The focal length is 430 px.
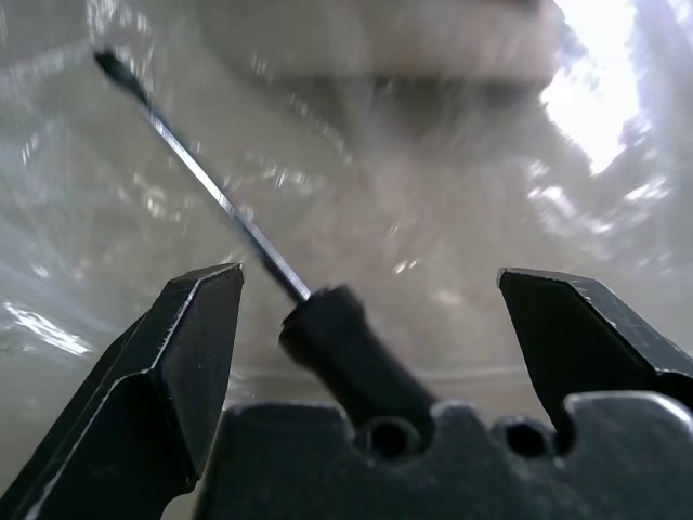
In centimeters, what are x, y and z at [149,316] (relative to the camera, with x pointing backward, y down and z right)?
(-6.8, 0.9, -3.0)

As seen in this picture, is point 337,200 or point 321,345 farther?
point 337,200

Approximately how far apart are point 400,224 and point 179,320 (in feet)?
0.293

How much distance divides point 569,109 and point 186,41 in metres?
0.140

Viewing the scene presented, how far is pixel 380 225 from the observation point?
140 millimetres

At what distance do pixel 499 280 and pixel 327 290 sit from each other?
4.2 cm

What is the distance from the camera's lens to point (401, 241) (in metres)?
0.140

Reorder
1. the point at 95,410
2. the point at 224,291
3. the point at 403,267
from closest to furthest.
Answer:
the point at 95,410 < the point at 224,291 < the point at 403,267

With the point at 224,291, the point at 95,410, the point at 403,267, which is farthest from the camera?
the point at 403,267

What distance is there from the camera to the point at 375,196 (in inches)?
5.61

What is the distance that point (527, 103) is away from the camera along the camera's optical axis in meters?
0.159

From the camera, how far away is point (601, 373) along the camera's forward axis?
0.223ft

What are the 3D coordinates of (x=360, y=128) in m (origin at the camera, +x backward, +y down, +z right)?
(-0.145, -0.045, 0.007)

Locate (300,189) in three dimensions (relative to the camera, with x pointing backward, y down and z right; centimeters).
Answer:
(-13.7, -2.3, -1.3)

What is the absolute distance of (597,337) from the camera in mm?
68

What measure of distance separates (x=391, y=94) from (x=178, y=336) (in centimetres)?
11.6

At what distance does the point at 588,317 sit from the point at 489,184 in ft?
0.300

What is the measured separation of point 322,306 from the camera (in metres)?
0.096

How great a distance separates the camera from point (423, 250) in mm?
140

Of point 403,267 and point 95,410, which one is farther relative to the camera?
point 403,267

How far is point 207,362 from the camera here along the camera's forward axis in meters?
0.075

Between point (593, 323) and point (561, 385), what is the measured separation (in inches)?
0.69

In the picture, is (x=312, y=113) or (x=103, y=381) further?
(x=312, y=113)
